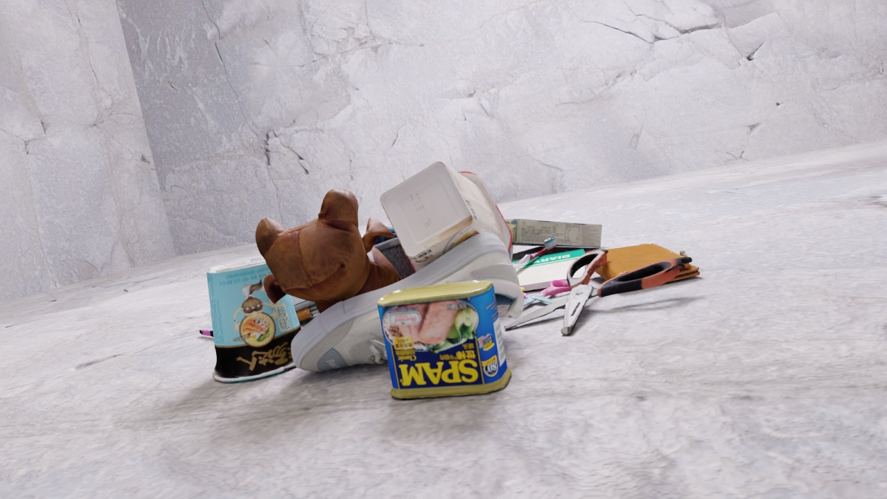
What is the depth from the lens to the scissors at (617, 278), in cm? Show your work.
Edges: (505, 329), (671, 251)
Physical size across the line of sight ≈ 20.6 cm
Apparent size = √((671 − 505)² + (329 − 251)²) = 183 px
Focal length ≈ 640 px
Distance = focal length × physical size ÷ apparent size = 640 × 20.6 ÷ 183 = 72.0 cm
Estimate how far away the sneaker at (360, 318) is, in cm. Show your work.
Edges: (291, 349), (515, 270)
Physical size across the line of sight ≈ 23.5 cm
Apparent size = √((515 − 291)² + (349 − 270)²) = 238 px
Distance = focal length × physical size ÷ apparent size = 640 × 23.5 ÷ 238 = 63.2 cm
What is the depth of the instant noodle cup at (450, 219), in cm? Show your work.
Edges: (381, 195), (511, 247)
Physical size across the line of sight ≈ 14.8 cm
Apparent size = √((511 − 381)² + (247 − 195)²) = 140 px
Distance = focal length × physical size ÷ apparent size = 640 × 14.8 ÷ 140 = 67.7 cm
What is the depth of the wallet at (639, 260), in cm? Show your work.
Edges: (596, 270), (699, 272)
Physical size across the line of sight ≈ 13.3 cm
Apparent size = √((699 − 596)² + (272 − 270)²) = 103 px
Distance = focal length × physical size ÷ apparent size = 640 × 13.3 ÷ 103 = 82.6 cm
